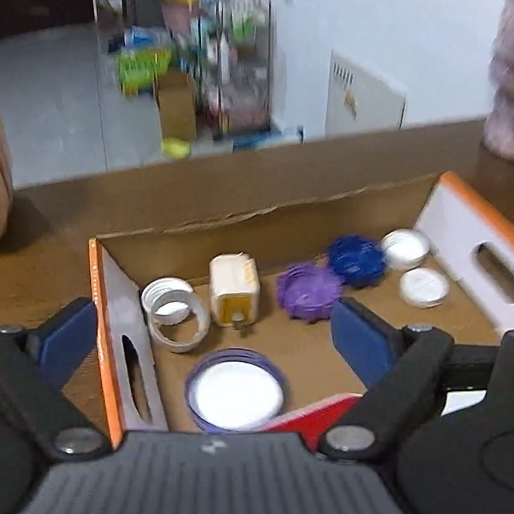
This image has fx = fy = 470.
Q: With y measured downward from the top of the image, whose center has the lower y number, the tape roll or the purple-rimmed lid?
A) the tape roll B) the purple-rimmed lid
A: A)
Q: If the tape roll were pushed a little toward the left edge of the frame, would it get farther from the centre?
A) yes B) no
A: A)
